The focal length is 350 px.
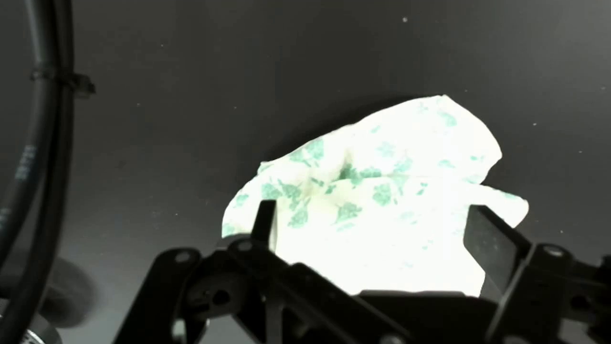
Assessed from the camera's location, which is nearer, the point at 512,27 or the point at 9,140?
the point at 512,27

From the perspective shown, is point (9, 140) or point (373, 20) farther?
point (9, 140)

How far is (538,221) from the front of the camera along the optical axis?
0.795ft

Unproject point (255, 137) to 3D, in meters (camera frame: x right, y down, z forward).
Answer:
(-0.035, -0.024, 0.234)

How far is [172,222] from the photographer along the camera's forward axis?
278mm

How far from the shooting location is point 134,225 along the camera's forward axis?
0.932ft

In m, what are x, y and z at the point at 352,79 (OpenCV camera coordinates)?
(0.027, -0.056, 0.208)

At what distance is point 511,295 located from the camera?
8.7 cm

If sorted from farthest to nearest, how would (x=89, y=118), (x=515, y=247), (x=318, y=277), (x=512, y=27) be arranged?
(x=89, y=118) > (x=512, y=27) > (x=515, y=247) > (x=318, y=277)

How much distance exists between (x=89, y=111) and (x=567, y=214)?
1.083 feet

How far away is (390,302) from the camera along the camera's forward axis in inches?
3.63

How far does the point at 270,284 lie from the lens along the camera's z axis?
0.092 meters

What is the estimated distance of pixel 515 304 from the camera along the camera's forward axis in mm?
83

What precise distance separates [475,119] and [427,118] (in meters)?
0.027

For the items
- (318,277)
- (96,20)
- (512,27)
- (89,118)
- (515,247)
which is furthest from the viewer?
(89,118)

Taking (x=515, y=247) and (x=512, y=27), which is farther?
(x=512, y=27)

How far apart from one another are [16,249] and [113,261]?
0.092m

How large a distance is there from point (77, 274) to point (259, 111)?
24.5 cm

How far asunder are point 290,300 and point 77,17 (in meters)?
0.218

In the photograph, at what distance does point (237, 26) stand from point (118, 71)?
84 mm

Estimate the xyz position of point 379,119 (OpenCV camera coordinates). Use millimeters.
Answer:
(42, -31, 203)

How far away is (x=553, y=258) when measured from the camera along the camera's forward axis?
0.364 feet

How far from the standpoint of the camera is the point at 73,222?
0.289 m
